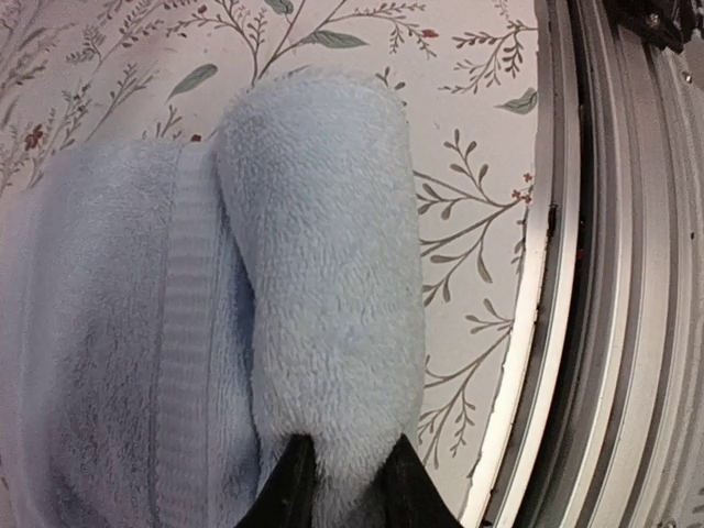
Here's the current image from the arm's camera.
For a straight-on approach to the fluffy blue towel at (211, 299), shift the end effector 0.043 m to the left and 0.027 m up.
Along the gripper's pointing direction, the fluffy blue towel at (211, 299) lies ahead of the fingertips by 0.033 m.
